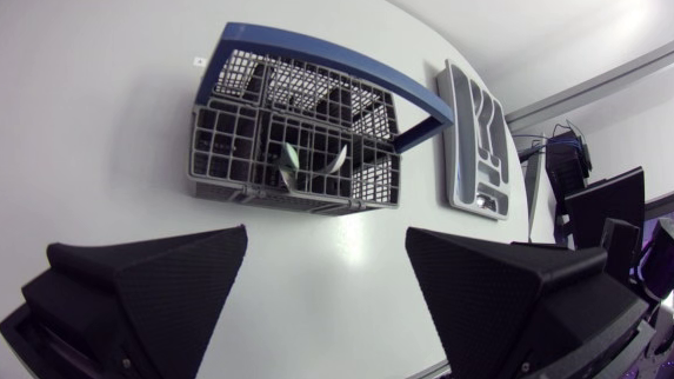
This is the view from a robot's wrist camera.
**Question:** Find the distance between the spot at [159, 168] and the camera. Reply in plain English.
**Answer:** The spot at [159, 168] lies at roughly 0.269 m from the camera.

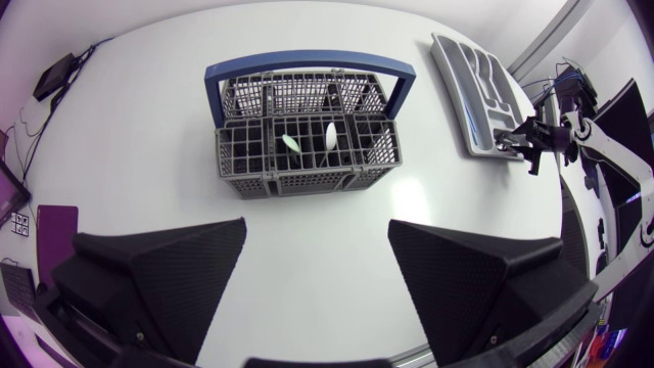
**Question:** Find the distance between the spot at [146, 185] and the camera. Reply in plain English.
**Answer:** The spot at [146, 185] lies at roughly 0.355 m from the camera.

